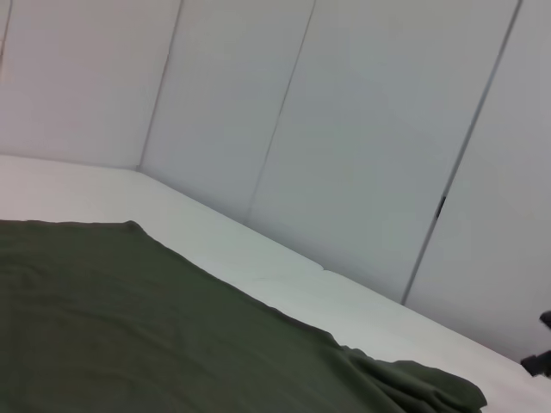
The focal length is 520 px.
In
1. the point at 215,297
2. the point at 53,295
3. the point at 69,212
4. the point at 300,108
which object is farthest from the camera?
the point at 300,108

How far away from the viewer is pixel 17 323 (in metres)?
0.46

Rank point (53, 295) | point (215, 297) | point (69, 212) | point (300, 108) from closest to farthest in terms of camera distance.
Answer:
1. point (53, 295)
2. point (215, 297)
3. point (69, 212)
4. point (300, 108)

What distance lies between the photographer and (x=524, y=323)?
0.83 metres

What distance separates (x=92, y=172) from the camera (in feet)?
3.60

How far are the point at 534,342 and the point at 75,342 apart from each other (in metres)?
0.69

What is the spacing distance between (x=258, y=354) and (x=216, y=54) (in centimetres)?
79.1

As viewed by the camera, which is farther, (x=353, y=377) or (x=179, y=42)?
(x=179, y=42)

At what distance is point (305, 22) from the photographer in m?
1.05

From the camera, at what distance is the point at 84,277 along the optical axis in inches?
23.26

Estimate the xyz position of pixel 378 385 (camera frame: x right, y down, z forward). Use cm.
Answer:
(11.0, 18.0, 53.8)

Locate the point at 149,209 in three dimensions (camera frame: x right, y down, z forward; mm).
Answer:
(-222, -1, 967)

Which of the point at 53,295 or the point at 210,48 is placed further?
the point at 210,48

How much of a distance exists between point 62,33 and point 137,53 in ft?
0.58

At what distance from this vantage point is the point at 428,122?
91.4cm

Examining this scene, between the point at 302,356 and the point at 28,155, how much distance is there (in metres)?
0.74

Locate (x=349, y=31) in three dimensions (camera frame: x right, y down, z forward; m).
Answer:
(0.151, -0.337, 0.994)

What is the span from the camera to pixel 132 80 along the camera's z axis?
116.8 cm

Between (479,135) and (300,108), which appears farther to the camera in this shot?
(300,108)

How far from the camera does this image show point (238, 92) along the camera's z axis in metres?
1.13

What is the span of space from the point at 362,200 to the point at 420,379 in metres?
0.45

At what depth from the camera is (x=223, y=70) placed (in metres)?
1.15

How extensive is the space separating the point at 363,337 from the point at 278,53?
2.064 feet
